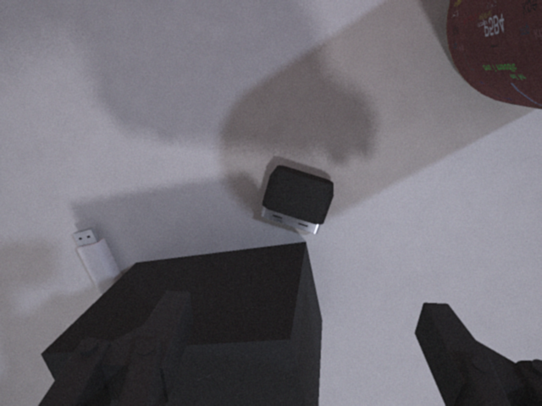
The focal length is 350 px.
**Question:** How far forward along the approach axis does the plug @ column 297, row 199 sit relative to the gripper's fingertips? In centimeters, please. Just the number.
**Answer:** 7.4

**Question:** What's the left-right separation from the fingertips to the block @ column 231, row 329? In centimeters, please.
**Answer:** left 2.7

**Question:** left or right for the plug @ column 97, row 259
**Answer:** left

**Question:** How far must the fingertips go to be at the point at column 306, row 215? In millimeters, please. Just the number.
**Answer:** 73

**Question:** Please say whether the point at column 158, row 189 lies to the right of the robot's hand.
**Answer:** No.

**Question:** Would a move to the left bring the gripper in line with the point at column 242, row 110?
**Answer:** Yes.

